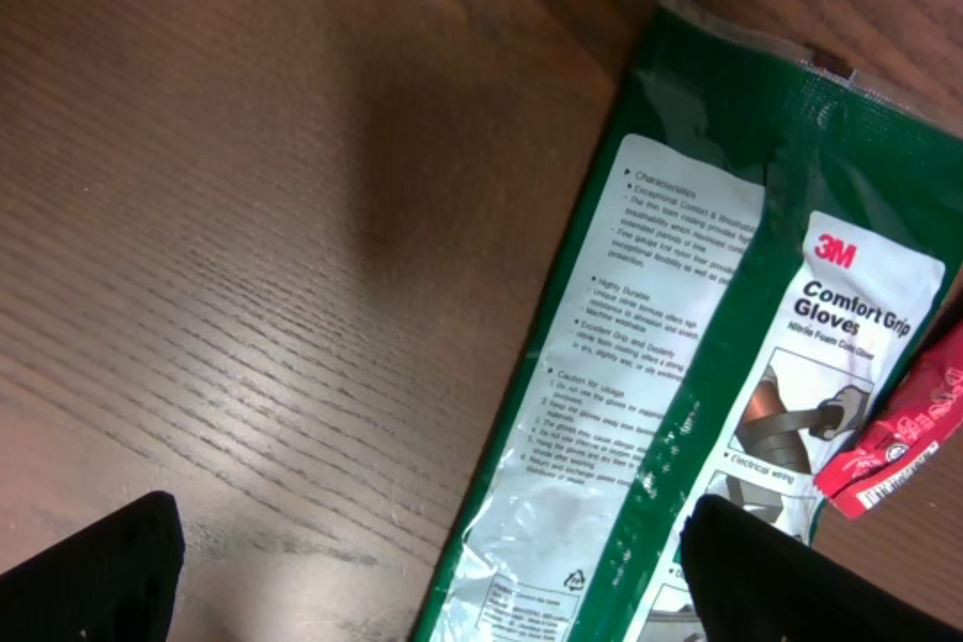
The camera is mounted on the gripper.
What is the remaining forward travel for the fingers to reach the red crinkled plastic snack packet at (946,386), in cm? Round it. Roughly 10 centimetres
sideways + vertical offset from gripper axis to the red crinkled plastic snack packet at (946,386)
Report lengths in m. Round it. Right 0.18 metres, then down 0.04 metres
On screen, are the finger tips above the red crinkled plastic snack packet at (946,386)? No
